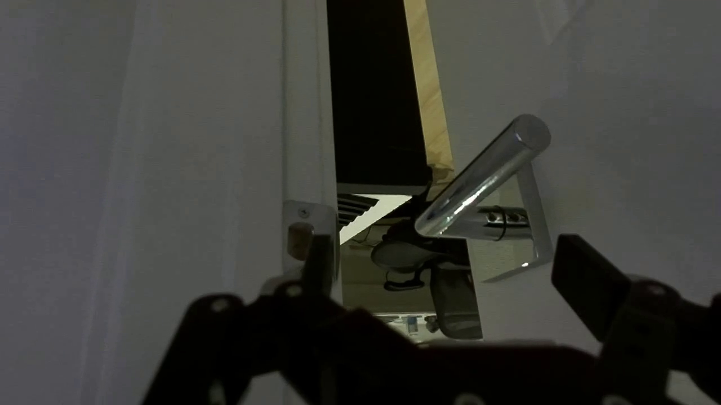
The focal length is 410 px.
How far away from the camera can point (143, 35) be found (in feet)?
0.94

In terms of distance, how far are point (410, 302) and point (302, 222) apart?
2.86m

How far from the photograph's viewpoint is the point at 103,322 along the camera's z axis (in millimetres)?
220

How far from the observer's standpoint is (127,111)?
264mm

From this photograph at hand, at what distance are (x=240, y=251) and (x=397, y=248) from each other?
2412 mm

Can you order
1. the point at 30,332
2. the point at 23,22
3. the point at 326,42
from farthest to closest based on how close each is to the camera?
the point at 326,42
the point at 23,22
the point at 30,332

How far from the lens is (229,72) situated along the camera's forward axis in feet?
0.97

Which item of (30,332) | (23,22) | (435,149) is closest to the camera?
(30,332)

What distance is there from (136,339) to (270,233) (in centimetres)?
9.3

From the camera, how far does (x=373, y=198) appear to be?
2.504 ft

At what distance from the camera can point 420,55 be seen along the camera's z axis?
1.58 m

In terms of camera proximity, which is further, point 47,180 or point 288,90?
point 288,90

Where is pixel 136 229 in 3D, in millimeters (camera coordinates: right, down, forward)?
(-132, 15, 239)

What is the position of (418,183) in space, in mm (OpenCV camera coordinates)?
(97, -38, 737)

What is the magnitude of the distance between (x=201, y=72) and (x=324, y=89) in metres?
0.10

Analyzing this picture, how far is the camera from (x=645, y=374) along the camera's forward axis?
0.253 ft

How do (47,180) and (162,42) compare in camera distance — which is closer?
(47,180)

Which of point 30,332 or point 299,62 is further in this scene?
point 299,62

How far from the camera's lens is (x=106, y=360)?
0.21 meters

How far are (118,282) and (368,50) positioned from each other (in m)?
0.64

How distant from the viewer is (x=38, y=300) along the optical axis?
21.5 cm

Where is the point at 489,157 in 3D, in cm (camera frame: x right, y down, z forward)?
(6.0, -2.2, 19.6)

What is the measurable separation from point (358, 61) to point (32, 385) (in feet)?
2.16
